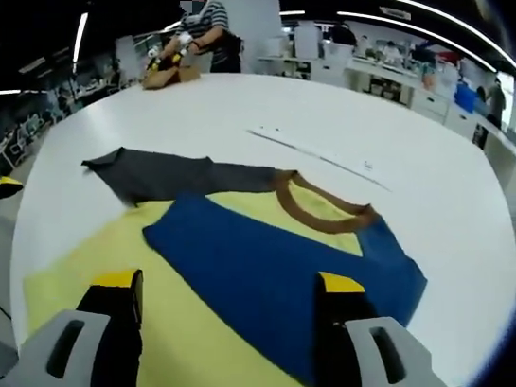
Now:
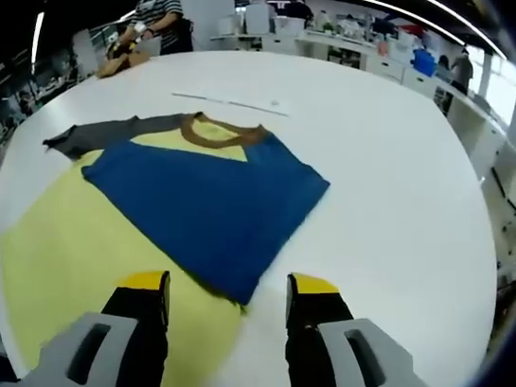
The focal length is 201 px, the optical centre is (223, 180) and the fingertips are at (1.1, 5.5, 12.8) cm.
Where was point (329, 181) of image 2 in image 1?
[426, 277]
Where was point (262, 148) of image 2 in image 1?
[372, 236]
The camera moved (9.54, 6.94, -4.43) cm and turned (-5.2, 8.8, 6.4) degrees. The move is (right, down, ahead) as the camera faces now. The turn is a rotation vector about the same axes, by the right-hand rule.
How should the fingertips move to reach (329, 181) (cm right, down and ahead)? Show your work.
In image 1: (426, 277)
Lens distortion: too large to triangulate
Depth by eye ≈ 20.1 cm
Right of the camera ≈ 11.6 cm
Down from the camera ≈ 0.0 cm
From the fingertips = (right, down, depth) - fingertips = (11.6, 0.0, 20.1) - (1.1, 5.5, 12.8) = (10.5, -5.5, 7.3) cm
If I closed now, would that point be between the fingertips? no
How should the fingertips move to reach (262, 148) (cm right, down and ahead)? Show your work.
In image 1: (372, 236)
Lens distortion: too large to triangulate
Depth by eye ≈ 24.6 cm
Right of the camera ≈ 4.9 cm
Down from the camera ≈ -4.1 cm
From the fingertips = (right, down, depth) - fingertips = (4.9, -4.1, 24.6) - (1.1, 5.5, 12.8) = (3.8, -9.6, 11.8) cm
If I closed now, would that point be between the fingertips? no
